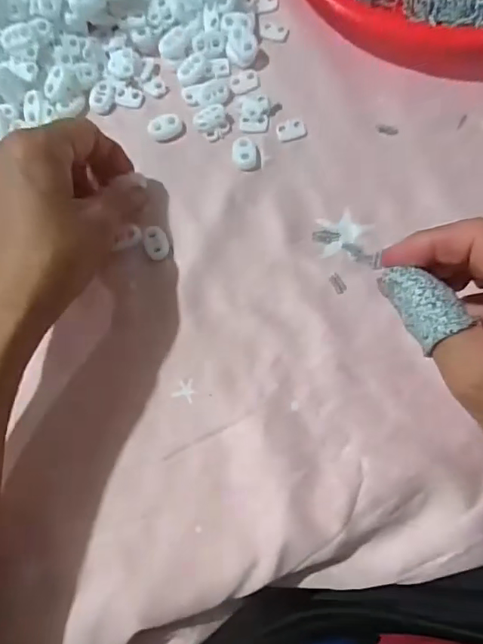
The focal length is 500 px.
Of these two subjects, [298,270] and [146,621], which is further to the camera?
[298,270]

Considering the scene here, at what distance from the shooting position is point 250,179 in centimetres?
33.8

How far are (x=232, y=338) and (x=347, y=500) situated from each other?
11.4 centimetres

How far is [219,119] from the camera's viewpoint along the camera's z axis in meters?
0.35

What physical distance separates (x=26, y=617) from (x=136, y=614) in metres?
0.06

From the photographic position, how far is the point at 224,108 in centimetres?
34.8

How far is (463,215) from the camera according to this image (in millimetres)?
334

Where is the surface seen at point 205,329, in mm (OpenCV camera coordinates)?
(-22, 5, 307)

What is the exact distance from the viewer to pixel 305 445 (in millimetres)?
285

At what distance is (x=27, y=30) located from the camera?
0.33 metres

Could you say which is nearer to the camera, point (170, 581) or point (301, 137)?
point (170, 581)

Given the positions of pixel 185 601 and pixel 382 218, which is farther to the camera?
pixel 382 218

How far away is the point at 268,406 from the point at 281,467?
0.118 ft

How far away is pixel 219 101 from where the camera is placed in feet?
1.15

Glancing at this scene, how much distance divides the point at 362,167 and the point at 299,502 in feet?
0.70

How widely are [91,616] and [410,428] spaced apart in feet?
0.68

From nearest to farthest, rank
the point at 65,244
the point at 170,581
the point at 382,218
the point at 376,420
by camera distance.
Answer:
the point at 65,244, the point at 170,581, the point at 376,420, the point at 382,218

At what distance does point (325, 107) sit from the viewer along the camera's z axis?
1.154ft

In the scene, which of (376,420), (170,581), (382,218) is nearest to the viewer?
(170,581)

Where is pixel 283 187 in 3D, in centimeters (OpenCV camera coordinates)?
(2.6, -8.5, 33.6)

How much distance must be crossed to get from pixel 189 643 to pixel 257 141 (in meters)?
0.32

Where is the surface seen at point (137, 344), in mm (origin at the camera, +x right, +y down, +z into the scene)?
(-65, 15, 309)

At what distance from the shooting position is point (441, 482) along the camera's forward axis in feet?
0.93
